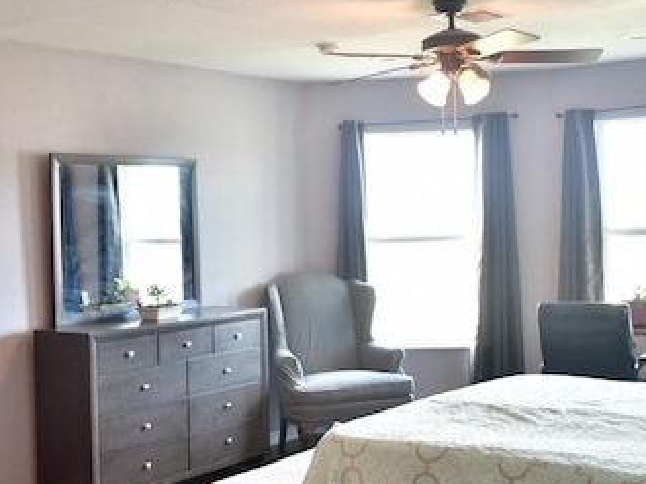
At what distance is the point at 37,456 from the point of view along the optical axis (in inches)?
183

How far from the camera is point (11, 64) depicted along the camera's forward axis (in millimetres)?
4592

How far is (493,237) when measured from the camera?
5.97m

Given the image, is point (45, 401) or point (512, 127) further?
point (512, 127)

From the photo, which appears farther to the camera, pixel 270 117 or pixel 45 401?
pixel 270 117

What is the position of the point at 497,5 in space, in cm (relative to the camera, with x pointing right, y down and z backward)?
(76, -103, -412)

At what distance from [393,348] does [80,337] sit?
210 centimetres

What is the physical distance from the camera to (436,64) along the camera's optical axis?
158 inches

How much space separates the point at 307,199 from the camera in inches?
253

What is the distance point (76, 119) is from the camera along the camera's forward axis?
491 centimetres

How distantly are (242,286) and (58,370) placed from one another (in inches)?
63.6

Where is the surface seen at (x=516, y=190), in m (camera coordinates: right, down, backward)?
(1.23, -0.33, -6.06)

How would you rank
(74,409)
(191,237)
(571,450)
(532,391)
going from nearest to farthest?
(571,450) < (532,391) < (74,409) < (191,237)

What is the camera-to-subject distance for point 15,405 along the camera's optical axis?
459 cm

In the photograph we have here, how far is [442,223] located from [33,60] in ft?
9.35

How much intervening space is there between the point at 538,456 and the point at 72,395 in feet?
8.38

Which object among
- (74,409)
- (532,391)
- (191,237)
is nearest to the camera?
(532,391)

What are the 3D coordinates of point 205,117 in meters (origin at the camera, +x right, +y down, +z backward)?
(-0.71, -0.75, -5.66)

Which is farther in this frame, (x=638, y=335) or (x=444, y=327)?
(x=444, y=327)

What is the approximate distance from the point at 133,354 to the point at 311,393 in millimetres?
1098

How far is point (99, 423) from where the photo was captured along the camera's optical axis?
443 cm

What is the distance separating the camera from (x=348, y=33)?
15.1 ft

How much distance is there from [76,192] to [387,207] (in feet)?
7.51
